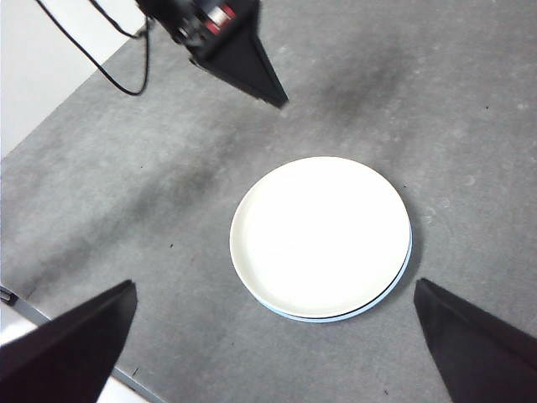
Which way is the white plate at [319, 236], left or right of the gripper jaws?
Right for the white plate at [319, 236].
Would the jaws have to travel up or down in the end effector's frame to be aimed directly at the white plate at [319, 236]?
It's down.
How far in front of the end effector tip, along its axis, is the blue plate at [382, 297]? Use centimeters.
Around 21.7 cm to go.
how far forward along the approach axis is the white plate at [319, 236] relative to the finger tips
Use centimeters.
Approximately 30.1 cm.
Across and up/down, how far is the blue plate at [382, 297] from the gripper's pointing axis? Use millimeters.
Go 107 mm to the right and 158 mm down.
